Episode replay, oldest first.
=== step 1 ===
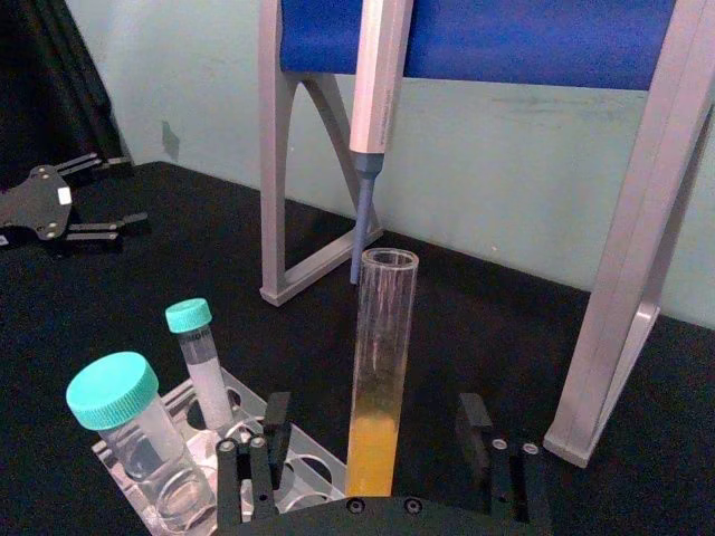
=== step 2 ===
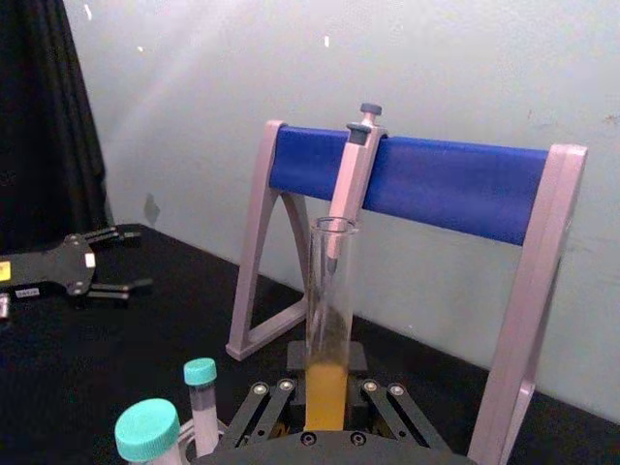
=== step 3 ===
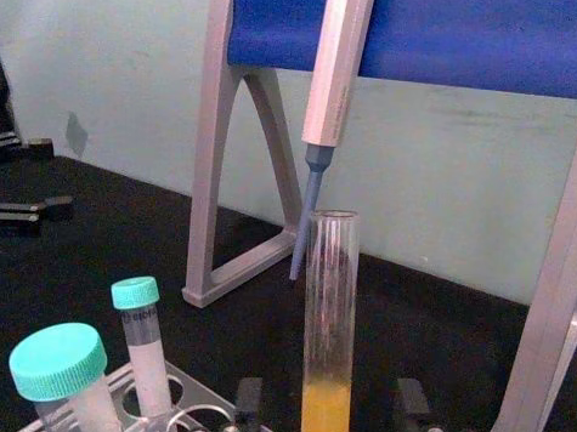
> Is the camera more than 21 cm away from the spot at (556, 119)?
Yep
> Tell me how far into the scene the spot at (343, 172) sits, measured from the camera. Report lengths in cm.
51 cm
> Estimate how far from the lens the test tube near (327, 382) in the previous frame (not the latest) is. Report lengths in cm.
14 cm
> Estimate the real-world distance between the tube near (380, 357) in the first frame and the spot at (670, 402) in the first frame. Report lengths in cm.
25 cm
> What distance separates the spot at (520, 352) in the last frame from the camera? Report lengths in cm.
26 cm
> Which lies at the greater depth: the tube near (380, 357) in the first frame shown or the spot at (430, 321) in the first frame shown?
The spot at (430, 321) in the first frame shown
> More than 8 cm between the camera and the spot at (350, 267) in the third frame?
Yep
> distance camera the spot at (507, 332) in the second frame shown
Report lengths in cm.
28 cm
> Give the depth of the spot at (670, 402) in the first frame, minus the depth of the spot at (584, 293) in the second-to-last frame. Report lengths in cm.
-7 cm
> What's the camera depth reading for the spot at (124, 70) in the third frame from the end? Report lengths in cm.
80 cm
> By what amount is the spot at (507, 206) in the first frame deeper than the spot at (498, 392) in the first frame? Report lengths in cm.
10 cm
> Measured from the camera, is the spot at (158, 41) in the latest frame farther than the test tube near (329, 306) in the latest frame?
Yep
